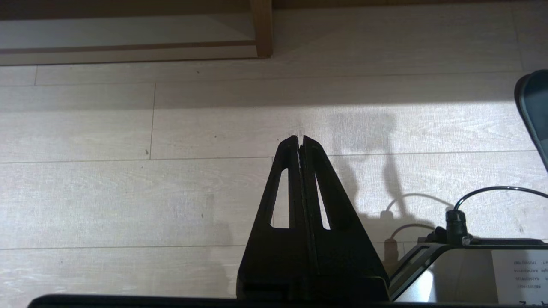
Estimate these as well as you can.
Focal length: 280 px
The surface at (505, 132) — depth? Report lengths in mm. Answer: 640 millimetres
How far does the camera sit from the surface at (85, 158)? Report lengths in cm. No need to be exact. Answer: 65 centimetres
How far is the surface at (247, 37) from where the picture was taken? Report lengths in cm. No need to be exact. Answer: 62 centimetres
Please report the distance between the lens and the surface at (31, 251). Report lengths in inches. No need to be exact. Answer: 24 inches
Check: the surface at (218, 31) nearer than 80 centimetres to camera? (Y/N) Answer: Y
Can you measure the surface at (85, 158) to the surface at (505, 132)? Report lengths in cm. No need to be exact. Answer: 98 centimetres
